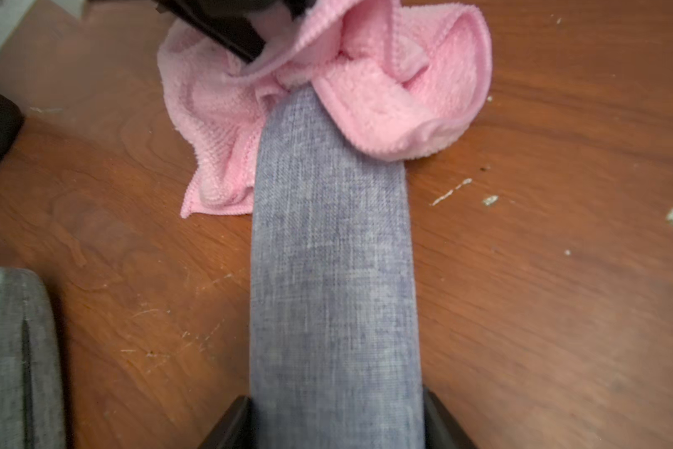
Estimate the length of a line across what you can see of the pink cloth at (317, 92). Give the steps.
True size ≈ 13.1 cm
Edges: (175, 125), (491, 53)
Size in the image = √((491 - 175)² + (125 - 53)²) = 324 px
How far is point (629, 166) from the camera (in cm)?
10.2
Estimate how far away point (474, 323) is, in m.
0.103
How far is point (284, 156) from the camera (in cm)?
10.3
